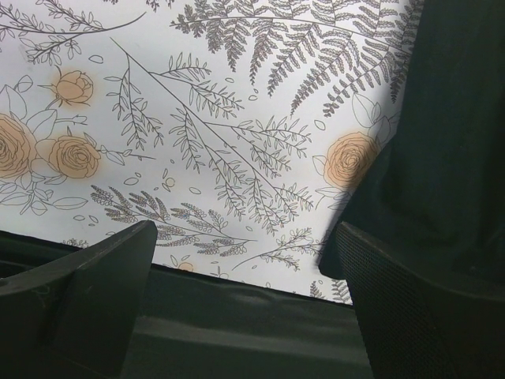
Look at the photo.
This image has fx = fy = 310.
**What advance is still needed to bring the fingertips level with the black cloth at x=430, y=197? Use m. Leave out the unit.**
0.055

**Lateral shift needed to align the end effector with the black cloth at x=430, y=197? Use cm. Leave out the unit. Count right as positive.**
13.1

